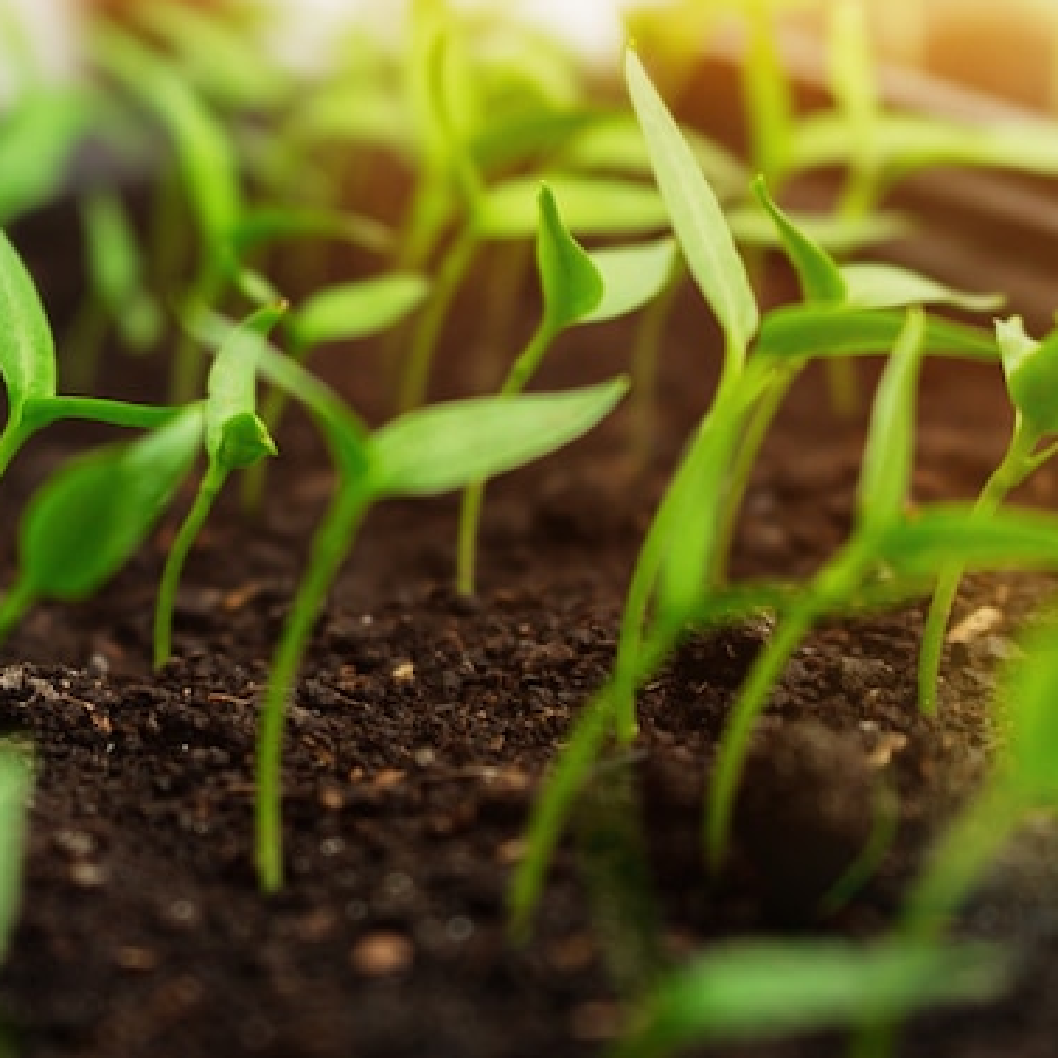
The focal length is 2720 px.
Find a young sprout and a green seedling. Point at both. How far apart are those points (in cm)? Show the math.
Young sprout: at (374, 481), depth ≈ 23.2 cm
Green seedling: at (714, 447), depth ≈ 23.5 cm
Gap across the image ≈ 3.0 cm
Depth gap = 23.5 - 23.2 = 0.3 cm
Straight-line distance = √(gap across the image² + depth gap²) = √(3.0² + 0.3²) = 3.0 cm
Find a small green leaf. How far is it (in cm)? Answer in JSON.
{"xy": [694, 217], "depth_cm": 25.3}
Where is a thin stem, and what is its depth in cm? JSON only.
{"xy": [287, 674], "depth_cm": 24.8}
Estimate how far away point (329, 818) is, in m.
0.257
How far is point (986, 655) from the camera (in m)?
0.279
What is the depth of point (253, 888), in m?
0.249
